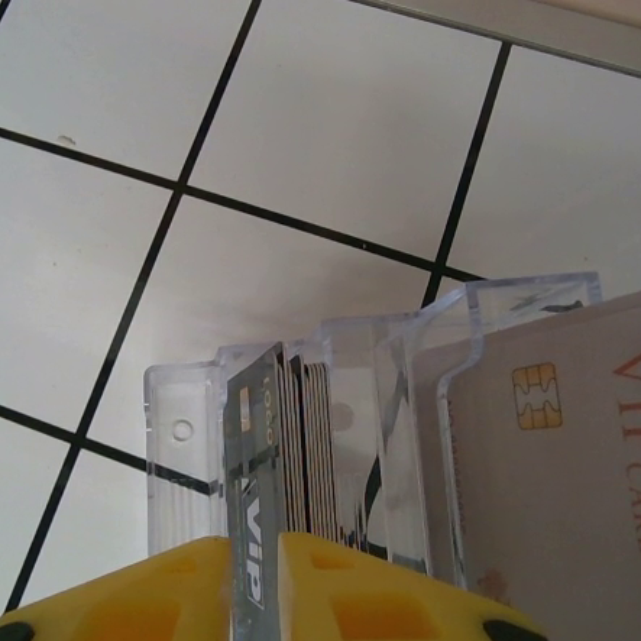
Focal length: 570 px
Prompt: Which way does the pale vip card at (591, 478) slide in the picture if it's pulled toward the dark card at (253, 507), left or right?
Response: Left

Prompt: First claim: the pale vip card at (591, 478) is nearer the camera than the dark card at (253, 507). Second claim: the dark card at (253, 507) is nearer the camera than the pale vip card at (591, 478). Which is false, the first claim or the second claim?
Response: The second claim

Prompt: Hit the pale vip card at (591, 478) from its left side, as seen in the image: would it move toward the picture's middle?
Response: No

Prompt: In a camera coordinate system whose z axis points into the scene, would the pale vip card at (591, 478) sit at a higher z than the dark card at (253, 507)?
Response: No

